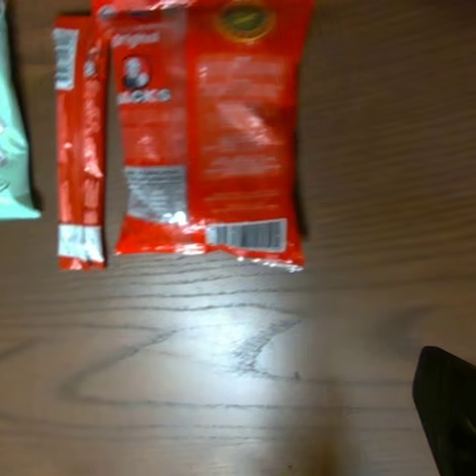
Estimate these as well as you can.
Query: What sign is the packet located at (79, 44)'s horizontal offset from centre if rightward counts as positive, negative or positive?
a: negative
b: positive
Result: a
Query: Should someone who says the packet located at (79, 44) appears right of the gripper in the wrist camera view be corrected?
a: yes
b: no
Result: a
